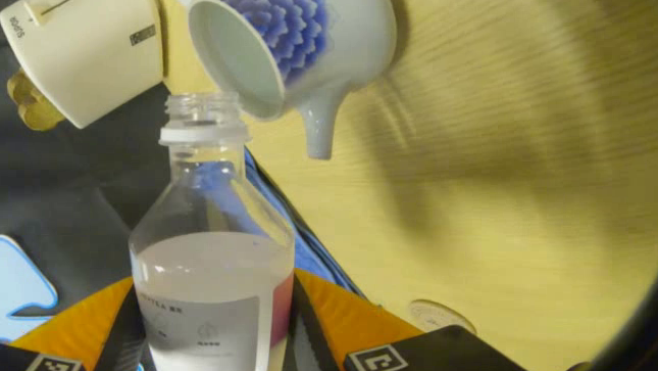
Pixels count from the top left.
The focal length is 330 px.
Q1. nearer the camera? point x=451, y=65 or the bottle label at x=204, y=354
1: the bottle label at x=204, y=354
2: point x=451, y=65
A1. 1: the bottle label at x=204, y=354

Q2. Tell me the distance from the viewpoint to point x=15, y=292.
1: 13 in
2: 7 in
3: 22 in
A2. 1: 13 in

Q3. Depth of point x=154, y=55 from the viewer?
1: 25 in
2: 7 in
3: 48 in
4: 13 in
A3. 4: 13 in

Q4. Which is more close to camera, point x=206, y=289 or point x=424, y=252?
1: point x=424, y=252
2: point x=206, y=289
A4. 2: point x=206, y=289

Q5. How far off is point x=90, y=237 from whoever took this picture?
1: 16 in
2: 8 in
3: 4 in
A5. 1: 16 in

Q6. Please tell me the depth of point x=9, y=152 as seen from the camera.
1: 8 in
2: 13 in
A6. 2: 13 in

